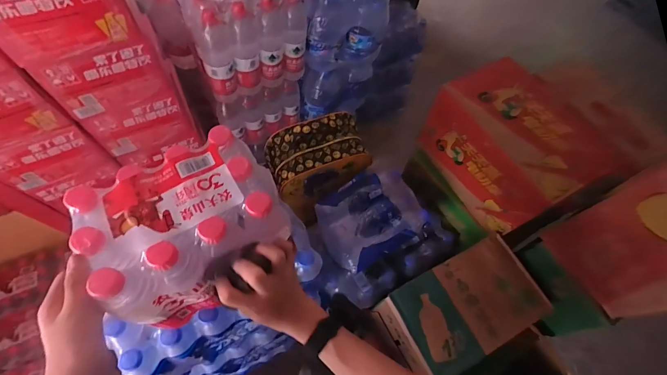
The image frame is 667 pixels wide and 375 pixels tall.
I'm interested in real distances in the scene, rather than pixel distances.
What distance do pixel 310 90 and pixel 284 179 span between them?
61.0cm

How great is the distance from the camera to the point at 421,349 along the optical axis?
63.5cm

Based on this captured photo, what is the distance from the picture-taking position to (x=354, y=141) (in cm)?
87.2

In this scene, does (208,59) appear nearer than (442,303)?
No

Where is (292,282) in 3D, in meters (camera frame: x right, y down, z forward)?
(-0.054, 0.128, 0.430)

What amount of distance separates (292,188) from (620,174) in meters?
0.697

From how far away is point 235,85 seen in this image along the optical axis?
1080 mm

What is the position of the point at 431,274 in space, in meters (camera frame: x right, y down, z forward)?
(0.214, 0.191, 0.704)

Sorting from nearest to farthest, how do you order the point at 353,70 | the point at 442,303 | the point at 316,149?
1. the point at 442,303
2. the point at 316,149
3. the point at 353,70

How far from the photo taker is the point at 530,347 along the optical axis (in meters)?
0.801

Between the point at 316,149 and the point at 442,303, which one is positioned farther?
the point at 316,149

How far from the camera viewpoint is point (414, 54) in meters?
1.569

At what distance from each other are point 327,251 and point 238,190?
19.10 inches

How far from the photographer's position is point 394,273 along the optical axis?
0.839 meters

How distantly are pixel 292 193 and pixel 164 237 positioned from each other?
499mm

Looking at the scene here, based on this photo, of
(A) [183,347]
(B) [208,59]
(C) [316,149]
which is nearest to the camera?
(A) [183,347]

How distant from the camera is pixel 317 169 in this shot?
83.4cm

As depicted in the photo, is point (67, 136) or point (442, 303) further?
point (67, 136)

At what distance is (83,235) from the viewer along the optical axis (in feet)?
1.194

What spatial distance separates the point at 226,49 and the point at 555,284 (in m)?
1.073

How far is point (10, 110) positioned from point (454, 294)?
1.116m

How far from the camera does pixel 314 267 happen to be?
0.618m

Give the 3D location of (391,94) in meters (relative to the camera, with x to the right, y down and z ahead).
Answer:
(0.306, -0.489, 1.699)
